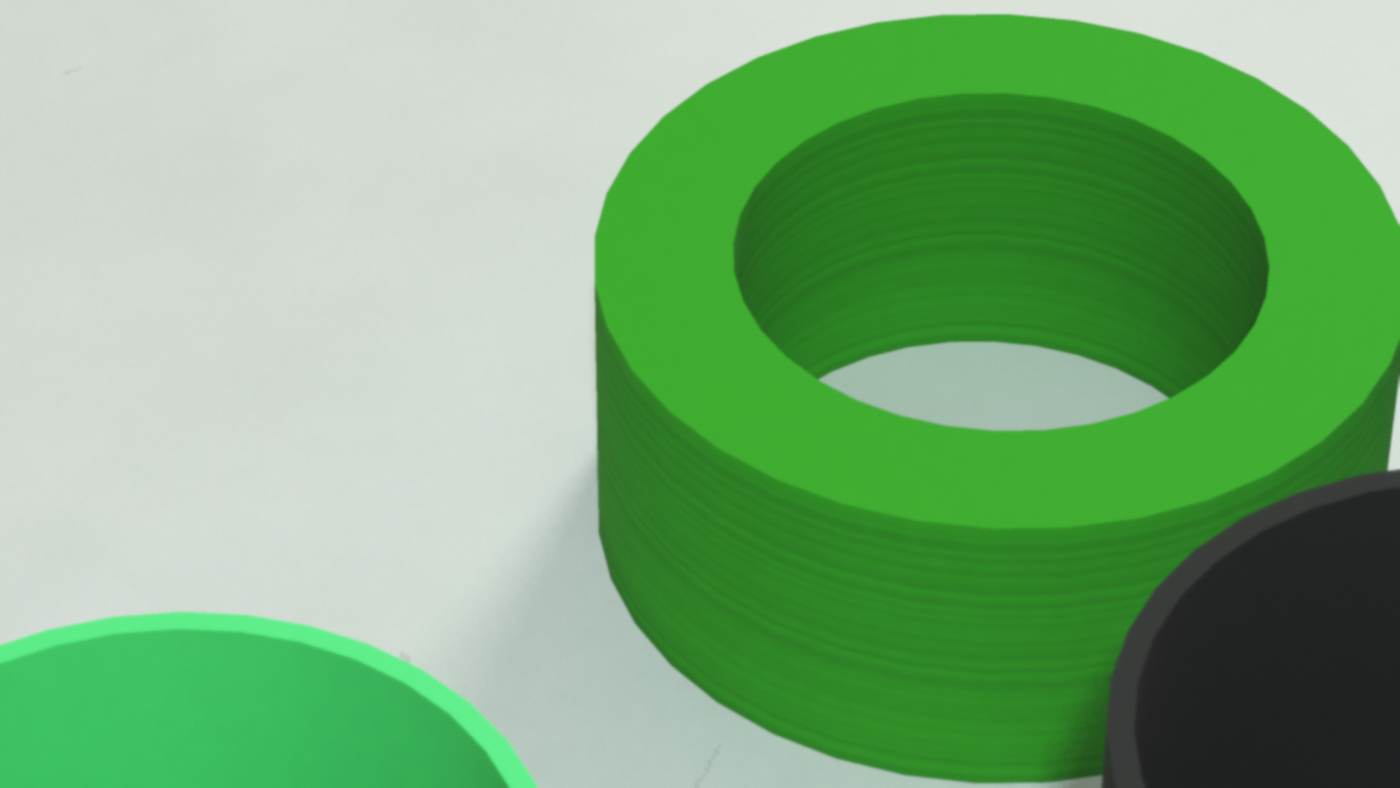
The surface at 466,510 — depth?

0.717 m.

Distance of the surface at 1368,76 from the lens?

0.798 m.

Is the surface at 430,764 more than 0.9 m from where the picture was taken? Answer yes or no.

No.

From where this photo was taken, how far away is the surface at 126,508?

0.717 m.

Tell me the distance from the viewpoint to the surface at 1134,59.

0.721 m.

So which is further, the surface at 801,424 or the surface at 739,30?

The surface at 739,30.

how far away is the surface at 1368,76 from the surface at 1134,59

0.089 m.

If you stretched a string from the surface at 126,508 straight to the surface at 466,510, how long would it be?

0.050 m.

